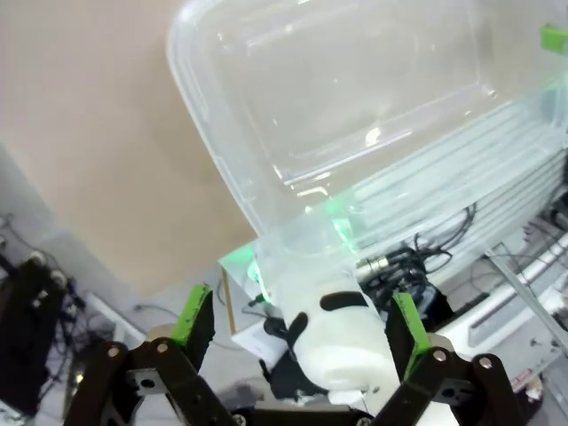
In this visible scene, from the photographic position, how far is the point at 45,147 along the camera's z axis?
0.755 feet

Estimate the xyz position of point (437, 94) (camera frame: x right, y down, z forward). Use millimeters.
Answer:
(159, -127, 290)

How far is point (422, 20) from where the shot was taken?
246mm

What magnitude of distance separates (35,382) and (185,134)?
3.738ft

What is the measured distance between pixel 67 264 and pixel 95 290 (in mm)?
183

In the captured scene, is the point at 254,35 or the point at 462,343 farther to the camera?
the point at 462,343

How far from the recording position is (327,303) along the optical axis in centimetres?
35.1

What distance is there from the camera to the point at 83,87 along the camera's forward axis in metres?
0.215

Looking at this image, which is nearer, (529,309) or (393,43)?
(393,43)

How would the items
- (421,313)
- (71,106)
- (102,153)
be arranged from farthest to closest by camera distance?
1. (421,313)
2. (102,153)
3. (71,106)

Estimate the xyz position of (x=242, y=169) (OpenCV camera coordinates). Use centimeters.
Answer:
(-3.8, -4.4, 29.0)

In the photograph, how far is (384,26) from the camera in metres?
0.244

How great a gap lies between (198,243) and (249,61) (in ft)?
0.604

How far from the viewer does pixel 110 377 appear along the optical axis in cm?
8.0

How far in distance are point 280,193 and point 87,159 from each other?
186 millimetres

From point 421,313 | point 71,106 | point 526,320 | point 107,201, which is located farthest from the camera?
point 526,320

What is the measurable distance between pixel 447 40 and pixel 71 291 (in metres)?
1.617

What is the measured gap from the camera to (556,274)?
0.692 meters

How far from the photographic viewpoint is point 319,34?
0.239 m

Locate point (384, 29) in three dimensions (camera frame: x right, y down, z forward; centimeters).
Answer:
(9.1, -16.9, 24.6)

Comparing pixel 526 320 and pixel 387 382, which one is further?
pixel 526 320

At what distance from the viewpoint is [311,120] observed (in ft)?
0.916

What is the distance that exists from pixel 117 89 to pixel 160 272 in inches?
7.74
